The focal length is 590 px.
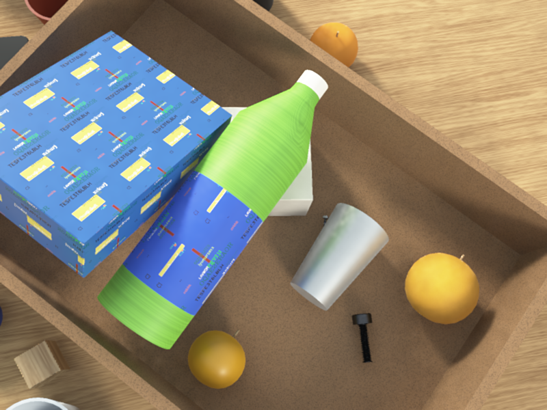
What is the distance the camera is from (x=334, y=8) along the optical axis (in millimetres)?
805

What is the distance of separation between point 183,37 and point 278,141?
28.9 cm

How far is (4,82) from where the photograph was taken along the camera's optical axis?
629 mm

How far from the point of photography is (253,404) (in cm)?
67.4

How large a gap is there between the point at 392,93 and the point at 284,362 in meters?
0.370

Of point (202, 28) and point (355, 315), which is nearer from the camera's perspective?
point (355, 315)

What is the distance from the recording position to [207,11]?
735 mm

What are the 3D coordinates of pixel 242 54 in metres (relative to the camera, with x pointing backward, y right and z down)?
(-0.772, -0.040, -0.196)

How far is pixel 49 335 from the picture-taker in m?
0.683

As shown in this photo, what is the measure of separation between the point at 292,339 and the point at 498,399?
0.251 metres

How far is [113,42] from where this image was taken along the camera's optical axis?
0.630 meters

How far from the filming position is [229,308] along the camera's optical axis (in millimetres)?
698

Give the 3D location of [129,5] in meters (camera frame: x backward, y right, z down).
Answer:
(-0.744, -0.180, -0.251)

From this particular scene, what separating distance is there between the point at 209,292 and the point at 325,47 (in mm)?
342

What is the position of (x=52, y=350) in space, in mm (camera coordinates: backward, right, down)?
(-652, -242, 160)

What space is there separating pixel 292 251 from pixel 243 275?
0.219ft

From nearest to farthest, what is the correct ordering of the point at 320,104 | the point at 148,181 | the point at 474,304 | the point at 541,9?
1. the point at 148,181
2. the point at 474,304
3. the point at 320,104
4. the point at 541,9

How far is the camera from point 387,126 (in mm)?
678

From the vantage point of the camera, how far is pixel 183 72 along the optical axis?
768 mm

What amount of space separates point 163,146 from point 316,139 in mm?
248

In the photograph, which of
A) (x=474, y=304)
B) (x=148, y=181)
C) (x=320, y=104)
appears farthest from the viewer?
(x=320, y=104)

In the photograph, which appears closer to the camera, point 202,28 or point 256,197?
point 256,197
